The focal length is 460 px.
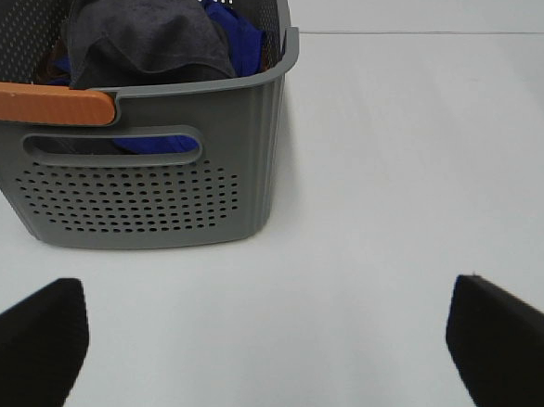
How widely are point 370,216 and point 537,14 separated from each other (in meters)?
0.566

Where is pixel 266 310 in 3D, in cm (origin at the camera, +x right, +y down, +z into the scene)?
(-0.4, 9.2, 39.8)

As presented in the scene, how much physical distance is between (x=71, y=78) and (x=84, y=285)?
230 millimetres

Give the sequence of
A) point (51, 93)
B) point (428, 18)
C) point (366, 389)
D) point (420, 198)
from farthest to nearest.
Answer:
point (428, 18)
point (420, 198)
point (366, 389)
point (51, 93)

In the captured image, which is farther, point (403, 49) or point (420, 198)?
point (403, 49)

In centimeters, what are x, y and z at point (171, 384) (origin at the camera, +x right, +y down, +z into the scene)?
(-7.7, 13.8, 35.6)

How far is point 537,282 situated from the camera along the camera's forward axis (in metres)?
0.427

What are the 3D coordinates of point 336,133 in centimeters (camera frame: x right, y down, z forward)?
(7.8, -8.4, 55.1)

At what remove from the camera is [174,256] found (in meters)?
0.430

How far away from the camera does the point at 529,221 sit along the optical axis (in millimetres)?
475

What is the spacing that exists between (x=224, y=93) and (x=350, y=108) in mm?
327

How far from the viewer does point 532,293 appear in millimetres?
420

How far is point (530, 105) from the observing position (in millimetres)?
604

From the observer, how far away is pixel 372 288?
416mm

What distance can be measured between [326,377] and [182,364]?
113mm

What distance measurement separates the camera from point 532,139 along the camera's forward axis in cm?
55.7

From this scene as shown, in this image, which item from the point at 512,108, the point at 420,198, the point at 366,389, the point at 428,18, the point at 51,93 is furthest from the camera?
the point at 428,18

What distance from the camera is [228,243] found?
44.1 centimetres

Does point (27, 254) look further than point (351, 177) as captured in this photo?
No

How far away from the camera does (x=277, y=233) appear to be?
45.2 centimetres

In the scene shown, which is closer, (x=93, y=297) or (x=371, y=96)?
(x=93, y=297)

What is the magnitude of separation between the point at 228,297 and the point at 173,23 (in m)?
0.293

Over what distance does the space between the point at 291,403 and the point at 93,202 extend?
0.218 m
